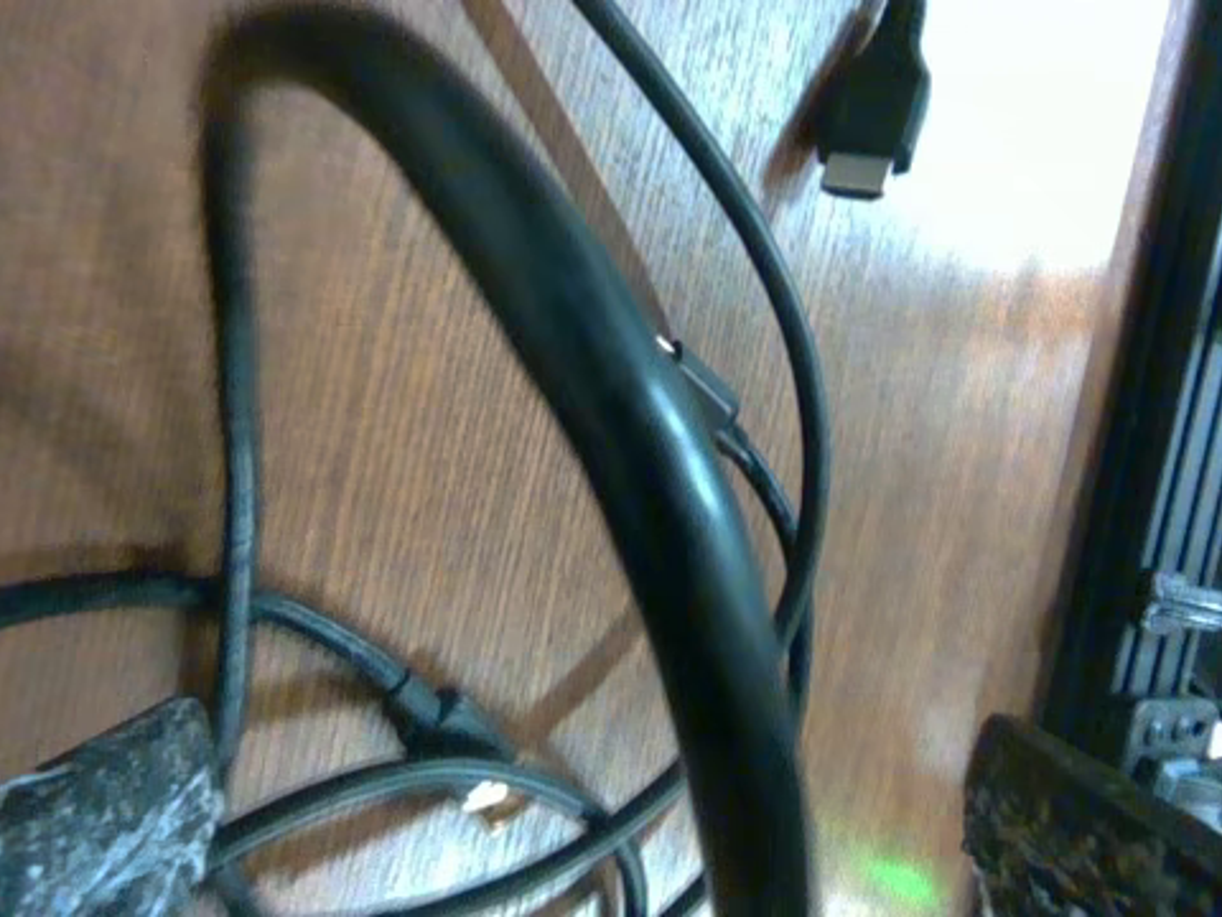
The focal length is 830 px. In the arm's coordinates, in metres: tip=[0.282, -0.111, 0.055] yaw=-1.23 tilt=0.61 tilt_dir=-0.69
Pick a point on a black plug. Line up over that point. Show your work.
Black plug: pixel (874, 110)
Going straight down, the gripper lands at: (402, 583)
Error right in the picture ≈ 0.112 m
Error up in the picture ≈ 0.100 m
Picture right, in the arm's axes = (cos(yaw), sin(yaw)) = (cos(-1.23), sin(-1.23)) = (0.334, -0.942)
Picture up, in the arm's axes = (-sin(yaw), cos(yaw)) = (0.942, 0.334)
Move = error right × picture right + error up × picture up = 0.112 × (0.334, -0.942) + 0.100 × (0.942, 0.334) = (0.132, -0.072) m
Target = tip + move = (0.282, -0.111) + (0.132, -0.072) = (0.414, -0.183) m
Length of the move = √(0.132² + (-0.072)²) = 0.150 m
Already lined up (within 0.02 m)? 0.150 ≥ 0.02, so no
